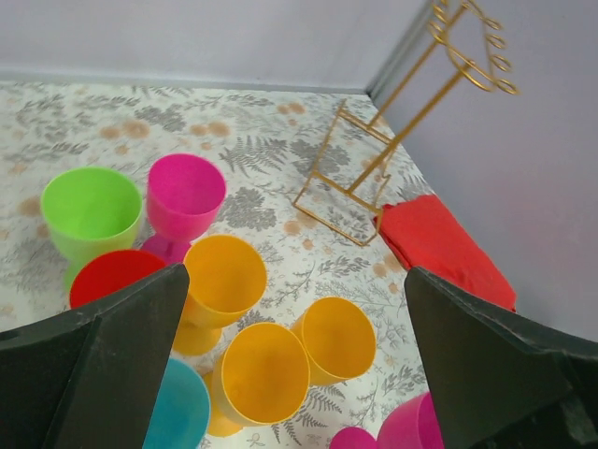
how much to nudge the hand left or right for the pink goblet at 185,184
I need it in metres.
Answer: Approximately 0.134 metres to the left.
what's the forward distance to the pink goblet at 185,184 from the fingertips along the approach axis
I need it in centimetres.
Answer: The pink goblet at 185,184 is 23.8 centimetres ahead.
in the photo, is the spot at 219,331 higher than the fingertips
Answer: No.
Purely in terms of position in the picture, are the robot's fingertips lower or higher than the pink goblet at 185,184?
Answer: The robot's fingertips are lower in the picture.
